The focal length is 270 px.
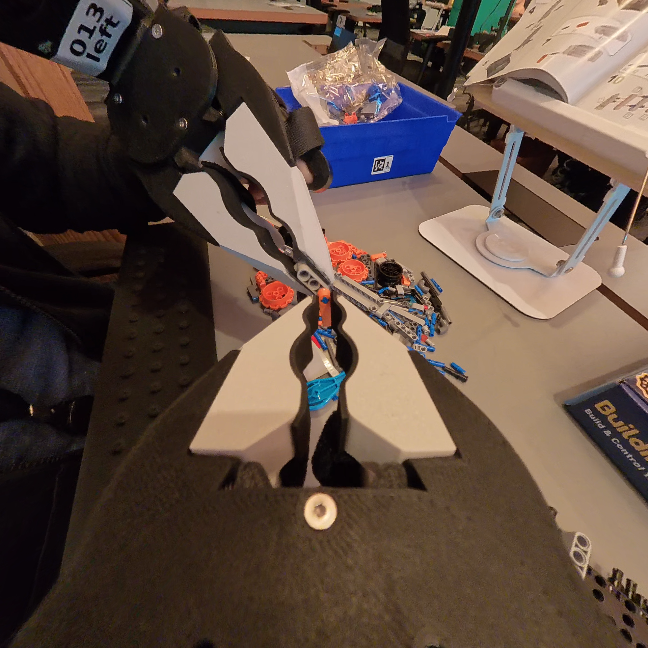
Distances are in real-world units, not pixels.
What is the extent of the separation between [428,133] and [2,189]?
0.580 m

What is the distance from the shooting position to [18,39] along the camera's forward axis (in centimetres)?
10.5

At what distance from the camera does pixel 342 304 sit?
12.3cm

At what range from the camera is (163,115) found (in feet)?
0.480

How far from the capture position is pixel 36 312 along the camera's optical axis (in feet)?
0.717

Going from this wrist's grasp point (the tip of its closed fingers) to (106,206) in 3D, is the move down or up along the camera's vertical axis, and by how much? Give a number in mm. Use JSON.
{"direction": "up", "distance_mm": 114}

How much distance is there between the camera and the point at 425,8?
3511 mm

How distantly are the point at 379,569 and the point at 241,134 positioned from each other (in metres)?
0.179

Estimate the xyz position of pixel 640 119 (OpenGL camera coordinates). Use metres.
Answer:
(0.263, 0.170, -0.226)

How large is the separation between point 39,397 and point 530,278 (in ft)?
1.761

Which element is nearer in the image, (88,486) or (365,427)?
(365,427)

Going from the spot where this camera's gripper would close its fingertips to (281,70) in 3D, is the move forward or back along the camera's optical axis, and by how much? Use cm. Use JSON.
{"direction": "forward", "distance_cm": 78.2}

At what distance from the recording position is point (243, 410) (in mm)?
72

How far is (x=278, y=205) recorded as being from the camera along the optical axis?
14.7cm

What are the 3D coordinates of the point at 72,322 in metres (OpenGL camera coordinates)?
(-0.231, 0.001, -0.249)

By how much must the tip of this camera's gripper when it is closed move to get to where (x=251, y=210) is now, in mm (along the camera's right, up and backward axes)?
(-49, 61, -31)

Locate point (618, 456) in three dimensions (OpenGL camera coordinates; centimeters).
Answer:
(24.7, -11.1, -22.8)

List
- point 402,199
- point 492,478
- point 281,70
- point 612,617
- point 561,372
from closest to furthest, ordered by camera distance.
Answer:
point 492,478, point 612,617, point 561,372, point 402,199, point 281,70

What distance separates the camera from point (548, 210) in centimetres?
49.2

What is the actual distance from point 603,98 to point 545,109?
4.1 cm

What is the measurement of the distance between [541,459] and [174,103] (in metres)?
0.366

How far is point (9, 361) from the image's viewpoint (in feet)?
0.636

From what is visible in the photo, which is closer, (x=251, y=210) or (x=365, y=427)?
(x=365, y=427)

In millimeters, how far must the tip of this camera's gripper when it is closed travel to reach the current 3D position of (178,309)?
206

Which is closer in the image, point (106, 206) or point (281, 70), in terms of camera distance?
point (106, 206)

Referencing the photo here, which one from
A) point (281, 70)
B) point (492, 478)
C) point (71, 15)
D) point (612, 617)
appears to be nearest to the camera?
point (492, 478)

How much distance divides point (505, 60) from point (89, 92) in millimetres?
4444
